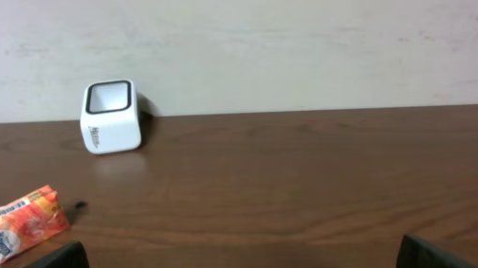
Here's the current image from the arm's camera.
Operator: How broad is the white barcode scanner at pixel x=110, y=130 in centimeters?
Robot: 8.7 cm
Operator: How far is the white barcode scanner at pixel x=110, y=130 from me, looking through this camera in centimeters?
Robot: 47.6 cm
